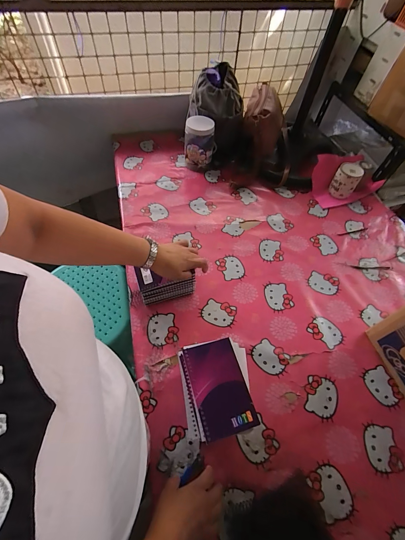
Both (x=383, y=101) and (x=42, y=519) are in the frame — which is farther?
(x=383, y=101)

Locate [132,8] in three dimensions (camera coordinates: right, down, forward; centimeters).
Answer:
(-20.8, -77.6, 76.9)

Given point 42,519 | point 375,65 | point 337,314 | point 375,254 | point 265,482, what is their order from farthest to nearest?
point 375,65
point 375,254
point 337,314
point 265,482
point 42,519

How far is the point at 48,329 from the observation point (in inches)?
7.96

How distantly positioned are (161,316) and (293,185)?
2.201 feet

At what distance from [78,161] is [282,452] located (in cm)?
114.2

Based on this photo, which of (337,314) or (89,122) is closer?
(337,314)

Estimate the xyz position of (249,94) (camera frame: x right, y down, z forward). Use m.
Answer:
(0.194, -0.733, 1.082)

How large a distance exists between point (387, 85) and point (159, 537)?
131.2cm

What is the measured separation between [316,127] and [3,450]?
141.3 cm

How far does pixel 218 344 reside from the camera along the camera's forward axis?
430 mm

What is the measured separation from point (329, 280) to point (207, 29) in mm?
913

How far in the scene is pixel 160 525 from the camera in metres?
0.359

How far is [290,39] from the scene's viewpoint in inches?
38.32

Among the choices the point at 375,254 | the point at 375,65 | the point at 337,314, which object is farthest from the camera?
the point at 375,65

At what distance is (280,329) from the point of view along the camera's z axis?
2.144ft

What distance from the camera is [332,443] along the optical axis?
52.5 centimetres

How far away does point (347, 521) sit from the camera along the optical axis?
462mm

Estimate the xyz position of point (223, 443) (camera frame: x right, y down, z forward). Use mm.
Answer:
(40, 338, 517)

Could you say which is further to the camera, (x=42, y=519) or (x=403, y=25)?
(x=403, y=25)

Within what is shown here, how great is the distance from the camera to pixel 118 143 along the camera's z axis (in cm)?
100.2

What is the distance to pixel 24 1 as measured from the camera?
686 mm

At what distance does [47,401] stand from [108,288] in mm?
680
